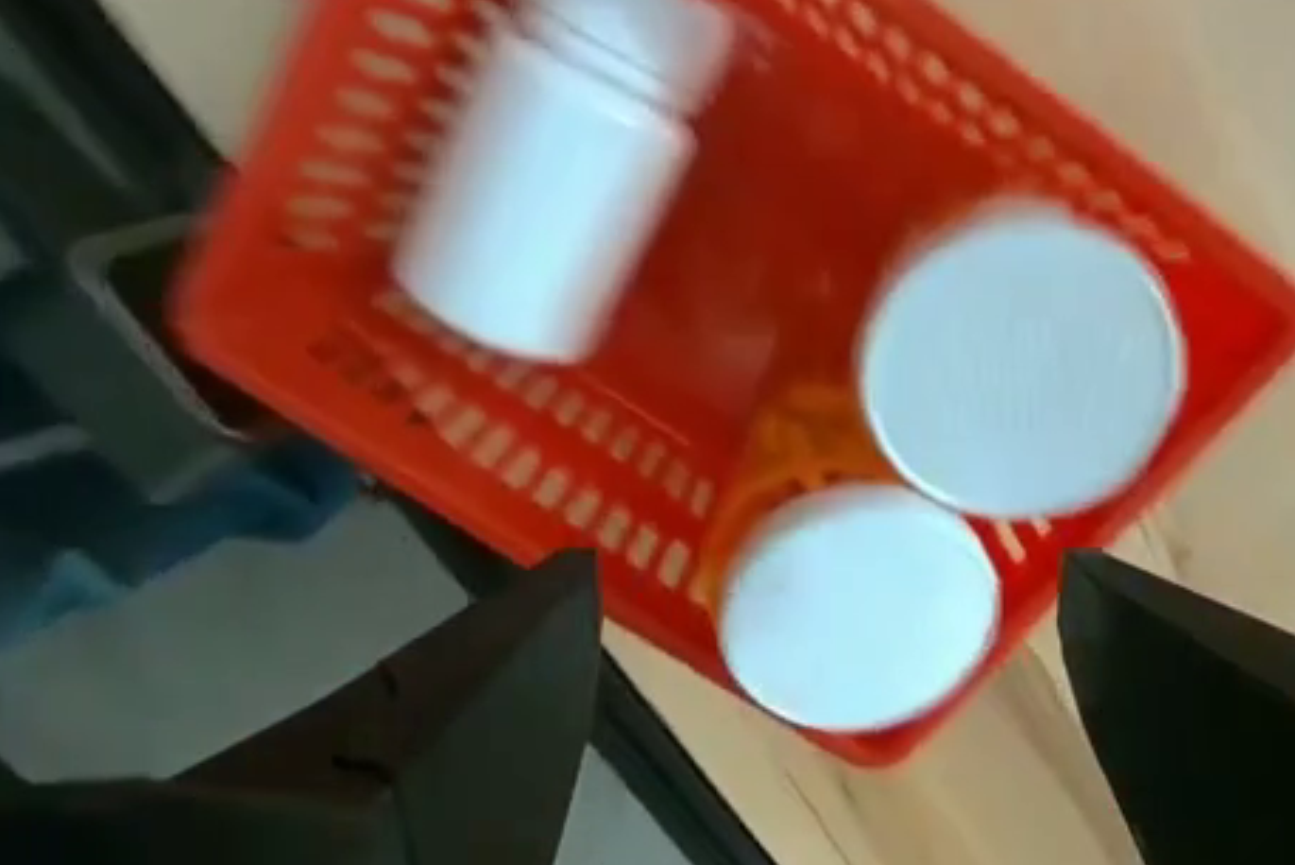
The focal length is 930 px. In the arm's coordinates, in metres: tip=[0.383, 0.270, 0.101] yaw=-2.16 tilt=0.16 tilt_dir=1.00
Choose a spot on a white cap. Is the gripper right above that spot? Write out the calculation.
White cap: pixel (862, 579)
Spot straight below the gripper: (862, 462)
Error right in the picture ~ 0.001 m
Error up in the picture ~ -0.018 m
Picture right, in the arm's axes = (cos(yaw), sin(yaw)) = (cos(-2.16), sin(-2.16)) = (-0.556, -0.831)
Picture up, in the arm's axes = (-sin(yaw), cos(yaw)) = (0.831, -0.556)
Move = error right * picture right + error up * picture up = 0.001 * (-0.556, -0.831) + (-0.018) * (0.831, -0.556) = (-0.016, 0.009) m
Goal = tip + move = (0.383, 0.270) + (-0.016, 0.009) = (0.367, 0.279) m
Distance to move = sqrt((-0.016)**2 + 0.009**2) = 0.018 m
Lined up (within 0.02 m)? 0.018 < 0.02, so yes
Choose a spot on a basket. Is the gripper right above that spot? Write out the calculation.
Basket: pixel (559, 438)
Spot straight below the gripper: (862, 462)
Error right in the picture ~ -0.063 m
Error up in the picture ~ -0.015 m, after correcting for the viewing angle (in raw pixels, the point is above the landing spot)
Picture right, in the arm's axes = (cos(yaw), sin(yaw)) = (cos(-2.16), sin(-2.16)) = (-0.556, -0.831)
Picture up, in the arm's axes = (-sin(yaw), cos(yaw)) = (0.831, -0.556)
Move = error right * picture right + error up * picture up = -0.063 * (-0.556, -0.831) + (-0.015) * (0.831, -0.556) = (0.023, 0.061) m
Goal = tip + move = (0.383, 0.270) + (0.023, 0.061) = (0.406, 0.331) m
Distance to move = sqrt(0.023**2 + 0.061**2) = 0.065 m
Lined up (within 0.02 m)? 0.065 >= 0.02, so no
